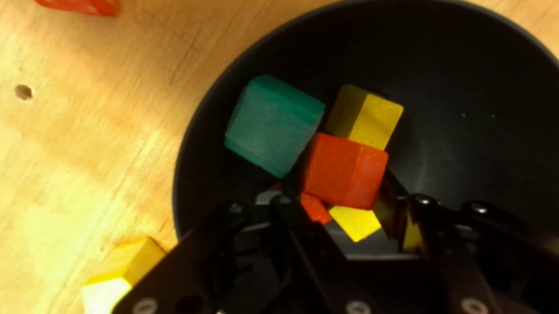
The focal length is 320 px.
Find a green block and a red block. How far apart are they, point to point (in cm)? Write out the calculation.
Green block: at (278, 114), depth ~ 14.5 cm
Red block: at (346, 168), depth ~ 14.8 cm
Gap in the image plane ~ 4.0 cm
Depth gap = 14.8 - 14.5 = 0.3 cm
Distance = sqrt(gap in the image plane**2 + depth gap**2) = sqrt(4.0**2 + 0.3**2) = 4.0 cm
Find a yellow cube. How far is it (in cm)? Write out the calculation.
Pixel: (364, 118)
Edges: (334, 106), (393, 130)
Span in pixels = sqrt((393 - 334)**2 + (130 - 106)**2) = 64 px
Actual span ~ 3.5 cm
Depth = focal length * actual span / span in pixels = 320 * 3.5 / 64 = 17.5 cm
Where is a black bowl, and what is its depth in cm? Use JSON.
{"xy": [433, 52], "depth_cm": 14.1}
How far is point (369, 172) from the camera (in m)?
0.15
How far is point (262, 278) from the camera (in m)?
0.18
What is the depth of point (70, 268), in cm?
22.5
